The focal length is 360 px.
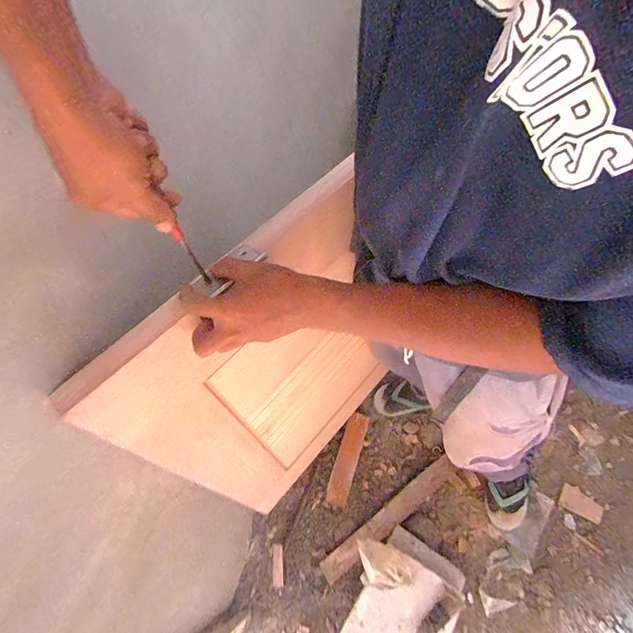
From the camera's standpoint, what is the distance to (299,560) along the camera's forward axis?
1005 mm

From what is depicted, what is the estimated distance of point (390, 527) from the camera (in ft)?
3.27

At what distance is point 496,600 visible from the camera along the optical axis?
907mm

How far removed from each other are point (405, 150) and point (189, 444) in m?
0.48

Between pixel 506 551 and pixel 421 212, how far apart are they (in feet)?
3.32

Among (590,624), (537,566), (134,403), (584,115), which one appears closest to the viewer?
(584,115)

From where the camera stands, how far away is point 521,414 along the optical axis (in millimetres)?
524

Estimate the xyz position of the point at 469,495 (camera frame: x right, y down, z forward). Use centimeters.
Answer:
(45.2, 52.6, 106.2)

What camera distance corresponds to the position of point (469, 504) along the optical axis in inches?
41.43

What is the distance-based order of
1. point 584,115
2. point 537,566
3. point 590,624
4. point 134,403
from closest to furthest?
1. point 584,115
2. point 134,403
3. point 590,624
4. point 537,566

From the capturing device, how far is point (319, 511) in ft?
3.48

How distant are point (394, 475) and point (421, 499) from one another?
0.10 meters

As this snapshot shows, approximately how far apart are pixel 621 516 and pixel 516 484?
0.27 m

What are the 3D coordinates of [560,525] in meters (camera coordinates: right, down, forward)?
(0.671, 0.575, 0.993)

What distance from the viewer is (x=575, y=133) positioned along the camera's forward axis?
166 mm

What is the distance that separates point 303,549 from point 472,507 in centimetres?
50.0

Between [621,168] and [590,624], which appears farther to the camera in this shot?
[590,624]

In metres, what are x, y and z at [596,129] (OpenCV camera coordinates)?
(0.123, -0.082, 0.159)

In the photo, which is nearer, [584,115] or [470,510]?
[584,115]

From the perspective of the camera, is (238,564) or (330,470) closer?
(238,564)

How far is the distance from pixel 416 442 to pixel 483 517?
26.3cm

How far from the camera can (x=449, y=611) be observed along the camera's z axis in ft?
2.65

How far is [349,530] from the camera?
1021 mm
